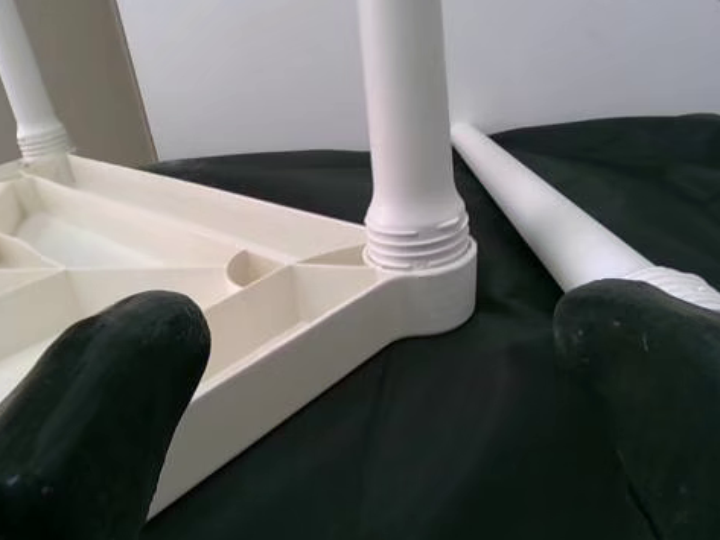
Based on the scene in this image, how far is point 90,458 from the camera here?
65mm

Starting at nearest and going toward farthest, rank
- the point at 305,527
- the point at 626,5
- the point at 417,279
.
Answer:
the point at 305,527, the point at 417,279, the point at 626,5

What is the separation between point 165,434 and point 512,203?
0.930 ft

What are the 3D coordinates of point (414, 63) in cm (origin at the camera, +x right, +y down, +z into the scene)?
(2.2, -8.5, 25.0)

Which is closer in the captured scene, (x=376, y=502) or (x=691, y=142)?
(x=376, y=502)

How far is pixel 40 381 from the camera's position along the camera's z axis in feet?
0.221

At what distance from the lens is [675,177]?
42.1cm

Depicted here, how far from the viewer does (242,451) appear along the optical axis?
0.714 ft

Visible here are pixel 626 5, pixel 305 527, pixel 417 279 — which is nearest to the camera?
pixel 305 527

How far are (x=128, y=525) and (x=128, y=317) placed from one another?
0.086ft

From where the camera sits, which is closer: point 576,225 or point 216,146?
point 576,225

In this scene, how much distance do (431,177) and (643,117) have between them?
12.10 inches

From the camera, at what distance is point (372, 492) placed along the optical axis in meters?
0.191

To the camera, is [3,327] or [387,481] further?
[3,327]

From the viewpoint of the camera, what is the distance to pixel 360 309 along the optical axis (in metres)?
0.253

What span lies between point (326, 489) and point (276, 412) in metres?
0.041

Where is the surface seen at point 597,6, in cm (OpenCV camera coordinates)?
(18.5, -20.6, 47.7)

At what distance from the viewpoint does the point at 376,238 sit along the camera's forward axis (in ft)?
0.926

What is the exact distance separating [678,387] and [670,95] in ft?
1.601

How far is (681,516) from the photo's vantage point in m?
0.073

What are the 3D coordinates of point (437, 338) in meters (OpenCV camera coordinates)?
(0.034, 0.030, 0.273)

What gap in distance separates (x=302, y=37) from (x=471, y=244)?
335 mm

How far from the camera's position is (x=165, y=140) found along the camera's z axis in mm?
625
